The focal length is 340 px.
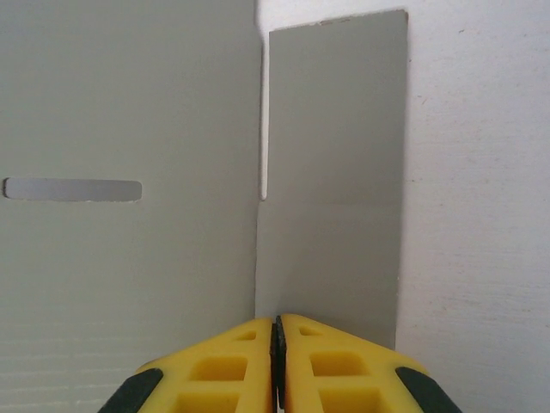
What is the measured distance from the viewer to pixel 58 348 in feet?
0.31

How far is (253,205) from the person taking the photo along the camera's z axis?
0.313 ft

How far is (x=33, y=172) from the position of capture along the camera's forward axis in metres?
0.09

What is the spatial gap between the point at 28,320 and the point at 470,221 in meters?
0.12

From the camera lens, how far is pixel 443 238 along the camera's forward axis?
0.247 feet

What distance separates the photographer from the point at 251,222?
0.10 meters

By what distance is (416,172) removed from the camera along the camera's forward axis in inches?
3.02

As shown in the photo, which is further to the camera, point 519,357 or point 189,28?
point 189,28

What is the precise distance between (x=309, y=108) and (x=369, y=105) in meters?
0.01

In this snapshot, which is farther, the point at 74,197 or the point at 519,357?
the point at 74,197

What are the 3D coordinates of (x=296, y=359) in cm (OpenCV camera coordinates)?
(0.4, 3.1, 6.7)

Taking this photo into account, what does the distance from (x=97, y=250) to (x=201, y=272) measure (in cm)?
3.0

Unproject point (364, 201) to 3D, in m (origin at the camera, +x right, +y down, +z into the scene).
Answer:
(0.021, -0.001, 0.081)

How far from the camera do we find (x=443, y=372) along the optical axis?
0.08 metres

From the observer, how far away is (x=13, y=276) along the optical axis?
9.1 cm

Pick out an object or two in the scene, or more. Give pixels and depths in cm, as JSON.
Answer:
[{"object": "paper box", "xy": [128, 284], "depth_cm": 9.6}]

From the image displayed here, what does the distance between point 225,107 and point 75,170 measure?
4.6 cm
